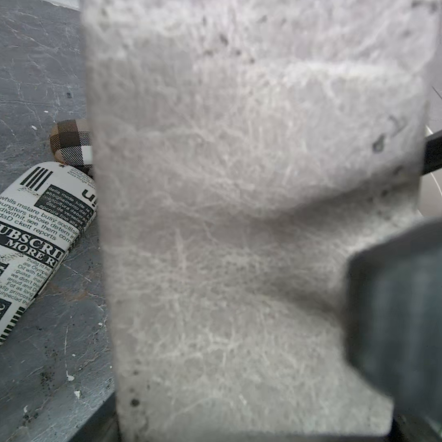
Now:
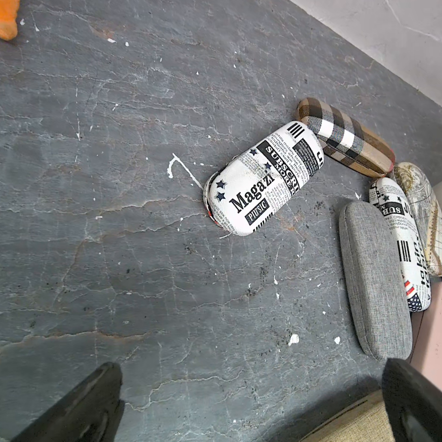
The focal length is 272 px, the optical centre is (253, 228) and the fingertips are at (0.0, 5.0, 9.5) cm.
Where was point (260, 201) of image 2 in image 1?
out of view
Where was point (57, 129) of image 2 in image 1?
out of view
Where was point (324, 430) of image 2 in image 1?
out of view
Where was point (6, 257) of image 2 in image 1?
out of view
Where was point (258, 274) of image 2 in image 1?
[38, 385]
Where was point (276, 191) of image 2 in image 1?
[18, 277]
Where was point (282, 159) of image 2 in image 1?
[18, 229]
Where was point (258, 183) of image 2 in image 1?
out of view
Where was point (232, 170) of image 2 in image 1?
out of view
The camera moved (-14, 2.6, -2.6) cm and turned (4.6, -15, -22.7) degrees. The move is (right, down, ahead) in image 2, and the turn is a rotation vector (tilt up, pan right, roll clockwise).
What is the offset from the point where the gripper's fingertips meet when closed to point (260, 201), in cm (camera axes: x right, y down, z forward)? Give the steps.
Same point in image 1: out of view, so can't triangulate
Depth by eye ≈ 24.7 cm
Right of the camera ≈ 0.6 cm
Down from the camera ≈ -2.3 cm
From the fingertips = (right, down, depth) - fingertips = (0.6, -2.3, 24.7) - (0.0, 5.0, 9.5) = (0.6, -7.3, 15.2) cm
Between the fingers? no
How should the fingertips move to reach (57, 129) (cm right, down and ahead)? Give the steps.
Same point in image 1: out of view, so can't triangulate
Depth by eye ≈ 21.6 cm
Right of the camera ≈ -15.6 cm
Down from the camera ≈ -7.3 cm
From the fingertips = (right, down, depth) - fingertips = (-15.6, -7.3, 21.6) - (0.0, 5.0, 9.5) = (-15.6, -12.3, 12.1) cm
Between the fingers? no
